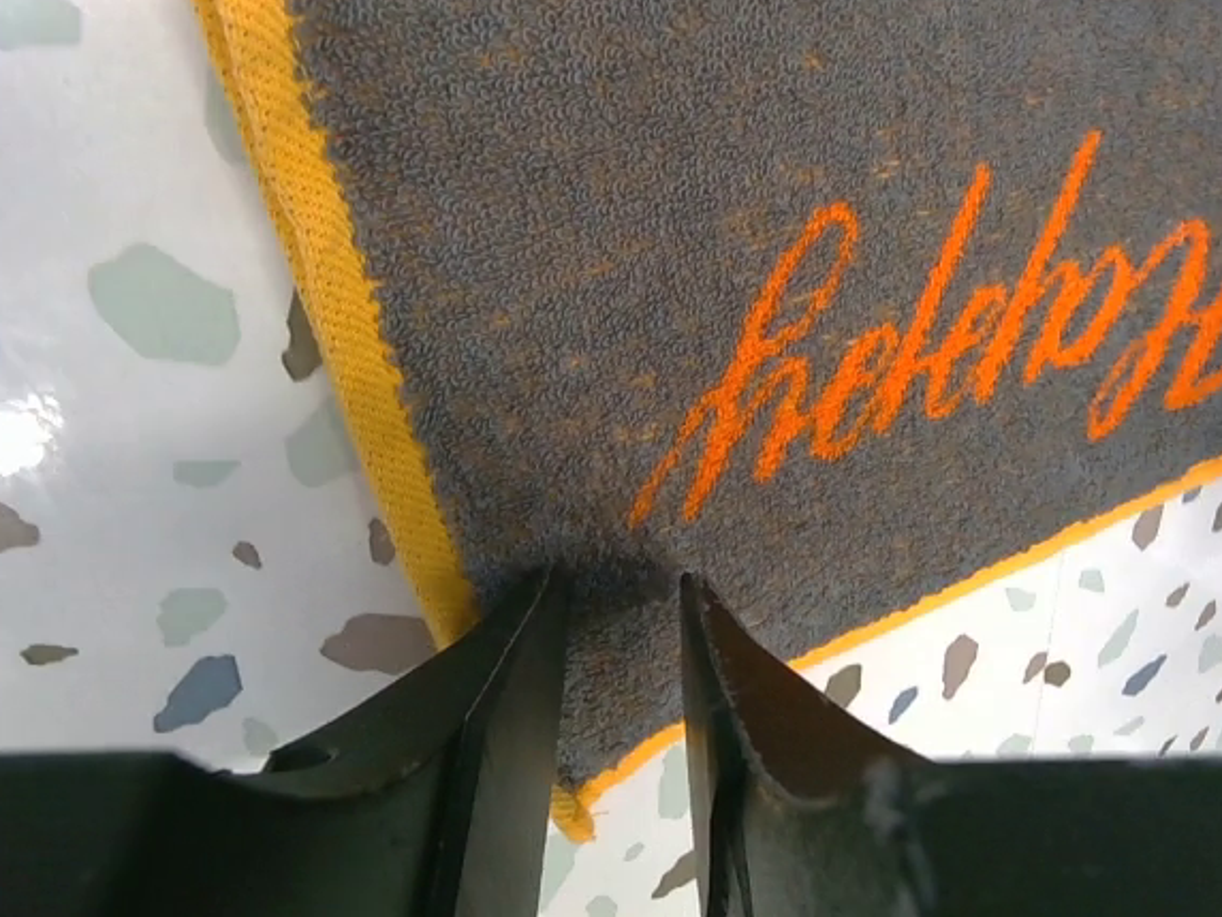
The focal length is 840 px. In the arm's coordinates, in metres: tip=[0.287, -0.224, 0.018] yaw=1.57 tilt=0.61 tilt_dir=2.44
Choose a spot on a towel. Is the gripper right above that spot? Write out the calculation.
Towel: at (829, 270)
Spot straight below the gripper: (610, 575)
Offset right in the picture ≈ 0.044 m
Offset up in the picture ≈ 0.052 m
Picture right, in the arm's axes = (cos(yaw), sin(yaw)) = (cos(1.57), sin(1.57)) = (0.001, 1.000)
Picture up, in the arm's axes = (-sin(yaw), cos(yaw)) = (-1.000, 0.001)
Move = offset right · picture right + offset up · picture up = 0.044 · (0.001, 1.000) + 0.052 · (-1.000, 0.001) = (-0.052, 0.044) m
New position = tip + move = (0.287, -0.224) + (-0.052, 0.044) = (0.235, -0.180) m
Length of the move = √((-0.052)² + 0.044²) = 0.068 m
Lined up (within 0.02 m)? 0.068 ≥ 0.02, so no
